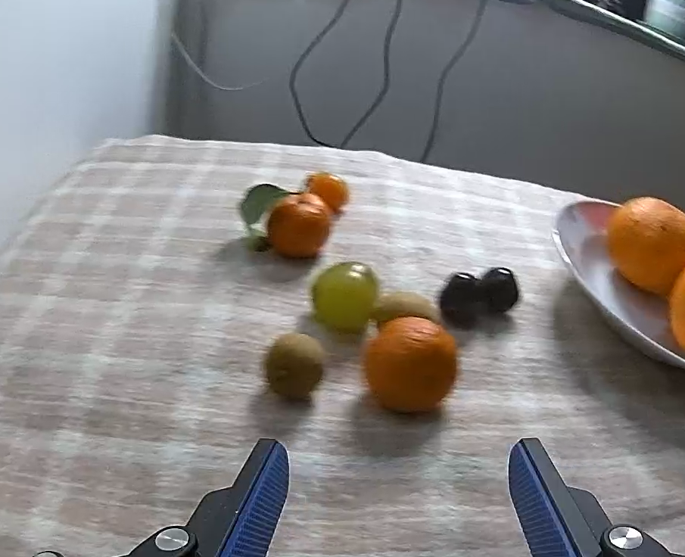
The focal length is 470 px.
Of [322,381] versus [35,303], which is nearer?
[322,381]

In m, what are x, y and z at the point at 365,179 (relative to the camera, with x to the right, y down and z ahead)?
(0.017, -0.075, 0.350)

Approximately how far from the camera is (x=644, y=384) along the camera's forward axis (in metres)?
0.21

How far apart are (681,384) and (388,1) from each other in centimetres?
54.5

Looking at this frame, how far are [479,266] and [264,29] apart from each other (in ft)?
1.55

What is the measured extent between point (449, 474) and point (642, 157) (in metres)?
0.73

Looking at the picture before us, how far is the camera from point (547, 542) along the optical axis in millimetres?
76

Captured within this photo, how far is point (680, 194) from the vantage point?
27.25 inches

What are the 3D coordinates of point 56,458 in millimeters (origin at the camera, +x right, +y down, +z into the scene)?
(-114, 65, 146)

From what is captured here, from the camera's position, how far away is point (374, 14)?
0.54 m

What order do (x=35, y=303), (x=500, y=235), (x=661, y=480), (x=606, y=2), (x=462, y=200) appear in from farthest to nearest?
(x=606, y=2) > (x=462, y=200) > (x=500, y=235) > (x=35, y=303) > (x=661, y=480)

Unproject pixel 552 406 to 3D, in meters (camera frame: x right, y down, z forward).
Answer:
(0.097, 0.059, 0.195)

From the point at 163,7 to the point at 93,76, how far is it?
185 millimetres

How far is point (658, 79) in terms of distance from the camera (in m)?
0.57

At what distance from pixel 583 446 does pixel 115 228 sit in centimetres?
28.6

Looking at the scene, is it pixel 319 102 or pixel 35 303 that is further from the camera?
pixel 319 102

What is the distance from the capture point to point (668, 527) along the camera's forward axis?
0.14 m

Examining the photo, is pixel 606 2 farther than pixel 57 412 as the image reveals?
Yes

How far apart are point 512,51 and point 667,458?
574 millimetres

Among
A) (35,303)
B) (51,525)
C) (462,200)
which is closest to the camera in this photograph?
(51,525)

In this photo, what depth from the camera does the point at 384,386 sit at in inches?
6.94

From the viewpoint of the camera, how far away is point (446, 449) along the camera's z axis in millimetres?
172

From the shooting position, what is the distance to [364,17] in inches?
21.20
